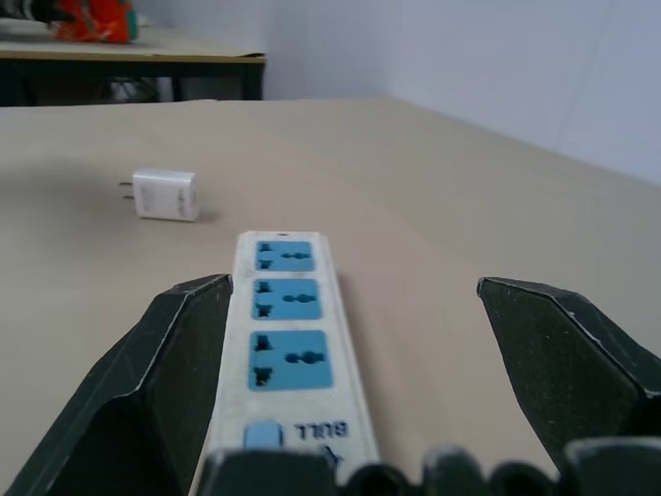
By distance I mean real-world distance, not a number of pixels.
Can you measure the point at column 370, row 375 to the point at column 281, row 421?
Best guess: 76 millimetres.
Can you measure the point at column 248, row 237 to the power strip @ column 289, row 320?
Best guess: 87 millimetres.
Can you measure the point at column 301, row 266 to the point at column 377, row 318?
Best guess: 61 millimetres.
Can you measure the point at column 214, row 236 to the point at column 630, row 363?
Best guess: 304 millimetres.
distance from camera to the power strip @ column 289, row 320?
I'd estimate 204 millimetres.
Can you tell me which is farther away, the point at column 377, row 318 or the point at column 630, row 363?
It would be the point at column 377, row 318.
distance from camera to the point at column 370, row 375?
Its depth is about 219 millimetres.
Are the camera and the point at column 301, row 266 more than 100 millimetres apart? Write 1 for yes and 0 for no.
1
